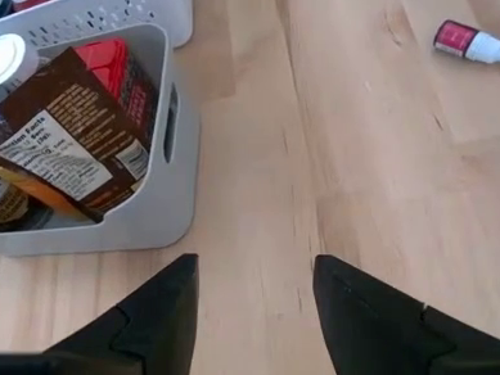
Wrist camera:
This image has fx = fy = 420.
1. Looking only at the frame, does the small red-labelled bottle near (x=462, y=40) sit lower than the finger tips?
no
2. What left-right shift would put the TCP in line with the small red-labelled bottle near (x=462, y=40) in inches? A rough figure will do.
right: 6 in
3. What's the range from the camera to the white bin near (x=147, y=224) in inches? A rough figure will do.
approx. 10 in
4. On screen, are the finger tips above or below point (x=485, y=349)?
above
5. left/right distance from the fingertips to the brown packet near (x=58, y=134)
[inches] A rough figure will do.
left: 4 in
